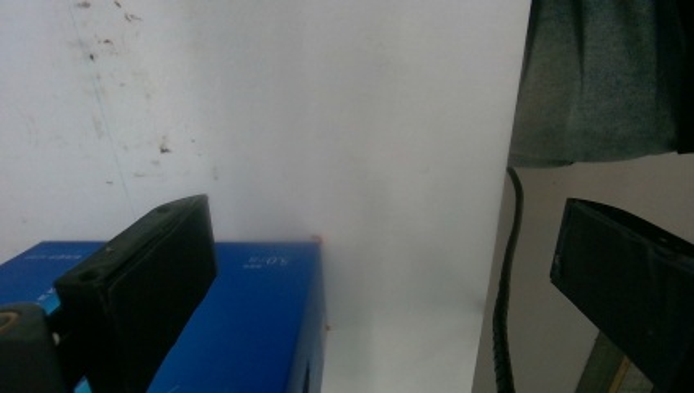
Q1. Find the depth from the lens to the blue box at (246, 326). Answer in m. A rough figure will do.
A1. 0.21 m, roughly.

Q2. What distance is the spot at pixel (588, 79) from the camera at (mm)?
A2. Estimated at 332 mm.

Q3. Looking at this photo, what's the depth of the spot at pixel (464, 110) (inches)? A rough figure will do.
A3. Estimated at 10 in.

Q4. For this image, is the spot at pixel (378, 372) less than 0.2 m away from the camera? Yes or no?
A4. no

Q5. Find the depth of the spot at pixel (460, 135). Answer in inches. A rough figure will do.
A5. I'd estimate 10 in.

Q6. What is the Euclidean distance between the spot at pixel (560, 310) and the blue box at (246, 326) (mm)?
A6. Somewhere around 1187 mm.

